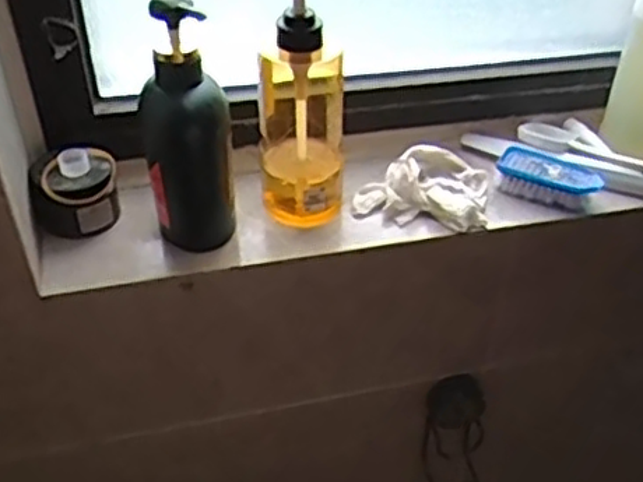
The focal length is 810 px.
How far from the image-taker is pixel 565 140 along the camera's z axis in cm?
78.6

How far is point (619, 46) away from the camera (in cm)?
79.0

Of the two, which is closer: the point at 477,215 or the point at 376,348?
the point at 477,215

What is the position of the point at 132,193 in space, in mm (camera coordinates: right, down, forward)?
(-164, -41, 723)

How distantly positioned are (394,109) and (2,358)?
1.351ft

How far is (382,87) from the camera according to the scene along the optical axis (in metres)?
0.772

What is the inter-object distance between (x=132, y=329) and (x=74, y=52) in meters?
0.227

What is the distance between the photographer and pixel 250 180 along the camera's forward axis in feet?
2.437

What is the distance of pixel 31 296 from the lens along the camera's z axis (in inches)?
25.04

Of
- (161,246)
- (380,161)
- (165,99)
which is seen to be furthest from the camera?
(380,161)

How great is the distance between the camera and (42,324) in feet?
2.155

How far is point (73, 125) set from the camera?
701mm

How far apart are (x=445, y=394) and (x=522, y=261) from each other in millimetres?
168

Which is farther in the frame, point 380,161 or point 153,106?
point 380,161

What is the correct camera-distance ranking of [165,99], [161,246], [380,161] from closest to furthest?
[165,99], [161,246], [380,161]

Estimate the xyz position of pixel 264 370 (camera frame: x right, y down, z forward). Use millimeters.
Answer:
(-53, 122, 761)

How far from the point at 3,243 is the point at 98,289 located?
8.3cm

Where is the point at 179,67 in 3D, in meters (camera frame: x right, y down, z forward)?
(-0.102, -0.126, 0.605)

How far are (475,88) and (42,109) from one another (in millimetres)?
390

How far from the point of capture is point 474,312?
2.564 feet

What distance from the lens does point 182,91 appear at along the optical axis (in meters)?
0.607

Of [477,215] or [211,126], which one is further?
[477,215]

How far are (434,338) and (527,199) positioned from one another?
168 mm
